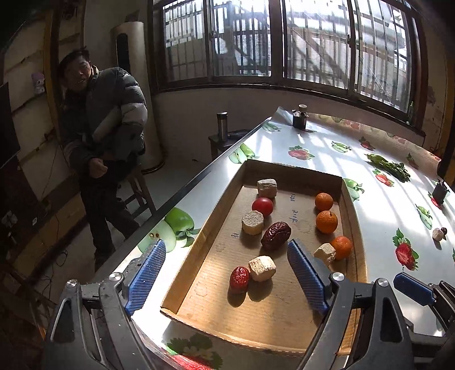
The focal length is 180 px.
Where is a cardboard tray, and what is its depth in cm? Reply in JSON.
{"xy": [273, 319], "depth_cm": 14.6}
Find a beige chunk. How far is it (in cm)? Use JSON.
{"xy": [263, 267], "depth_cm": 17.2}
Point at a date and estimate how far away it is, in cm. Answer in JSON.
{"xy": [277, 234], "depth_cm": 20.9}
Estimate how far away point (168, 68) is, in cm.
156.3
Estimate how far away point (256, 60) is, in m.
1.17
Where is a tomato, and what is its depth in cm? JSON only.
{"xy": [263, 204], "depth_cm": 25.3}
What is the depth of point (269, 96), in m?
1.19
